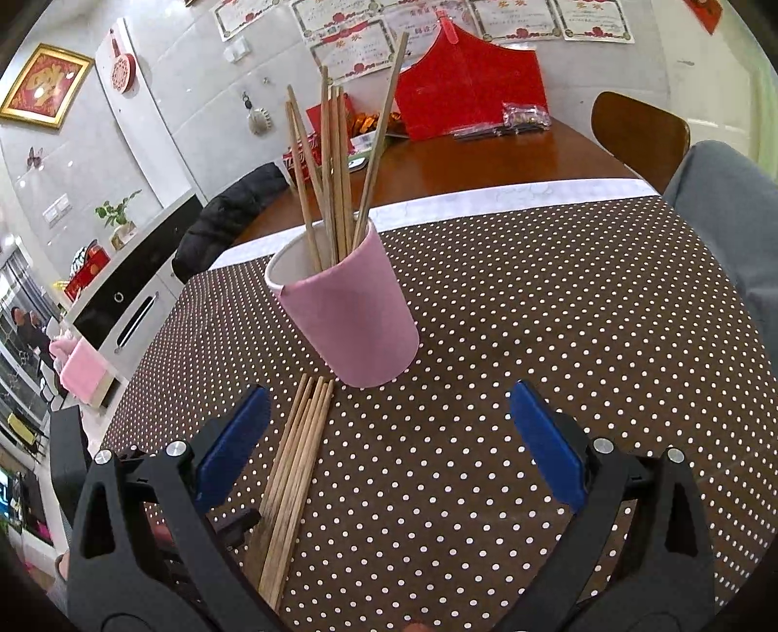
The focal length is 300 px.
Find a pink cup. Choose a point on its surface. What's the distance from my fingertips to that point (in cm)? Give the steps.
Where the fingertips would meet: at (392, 383), depth ≈ 12.9 cm
Pink cup: at (349, 310), depth ≈ 18.5 cm
Ahead = object depth - fingertip depth = 18.5 - 12.9 = 5.6 cm
Right of the fingertips ≈ -2.6 cm
Down from the fingertips ≈ -3.0 cm
Distance = √(ahead² + right² + down²) = √(5.6² + (-2.6)² + (-3.0)²) = 6.9 cm
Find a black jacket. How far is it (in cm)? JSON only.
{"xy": [233, 209], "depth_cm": 74.2}
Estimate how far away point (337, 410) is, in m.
0.226
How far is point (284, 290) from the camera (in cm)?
16.8
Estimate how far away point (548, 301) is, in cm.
22.9
